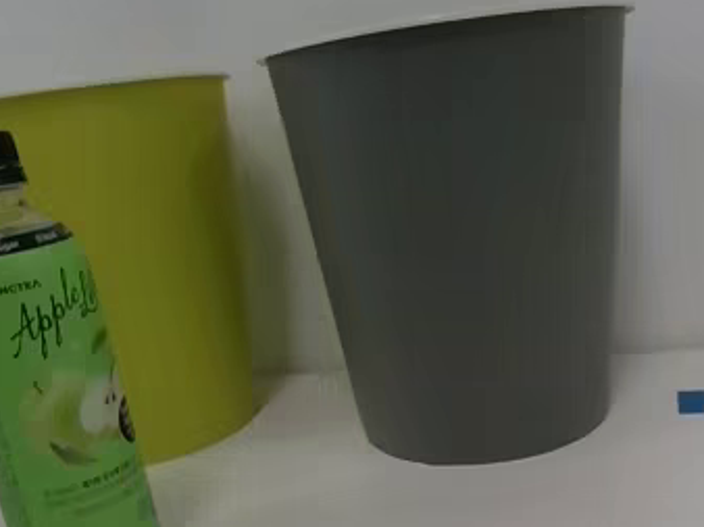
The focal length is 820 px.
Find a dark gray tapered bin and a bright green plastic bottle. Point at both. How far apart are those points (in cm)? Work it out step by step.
Dark gray tapered bin: at (465, 223), depth ≈ 40.6 cm
Bright green plastic bottle: at (21, 319), depth ≈ 32.0 cm
Offset in the image plane ≈ 18.8 cm
Depth offset = 40.6 - 32.0 = 8.6 cm
Straight-line distance = sqrt(offset in the image plane^2 + depth offset^2) = sqrt(18.8^2 + 8.6^2) = 20.7 cm
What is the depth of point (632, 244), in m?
0.581
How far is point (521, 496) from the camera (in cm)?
41.8
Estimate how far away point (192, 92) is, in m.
0.484
